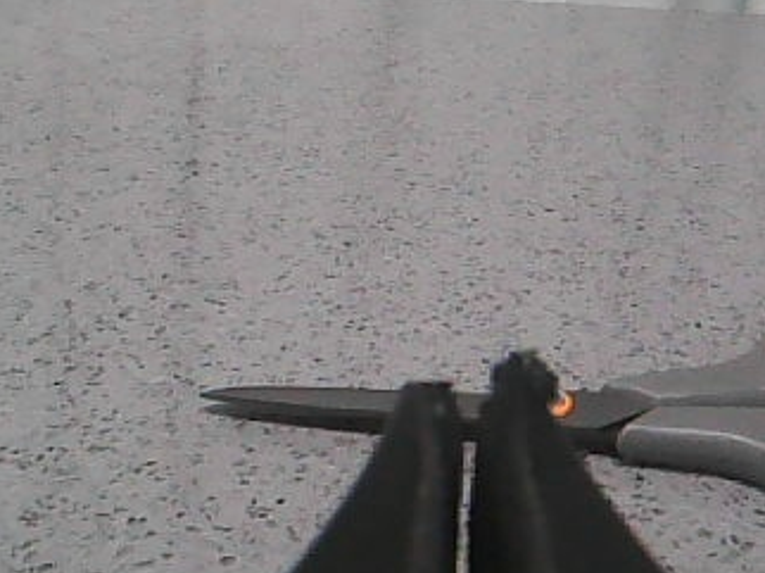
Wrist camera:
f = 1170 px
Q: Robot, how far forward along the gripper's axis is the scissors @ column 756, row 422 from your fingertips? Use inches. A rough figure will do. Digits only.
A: 5
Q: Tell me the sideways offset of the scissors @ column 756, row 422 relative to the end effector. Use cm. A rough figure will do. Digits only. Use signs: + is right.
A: 7
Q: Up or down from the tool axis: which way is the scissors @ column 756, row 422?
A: down
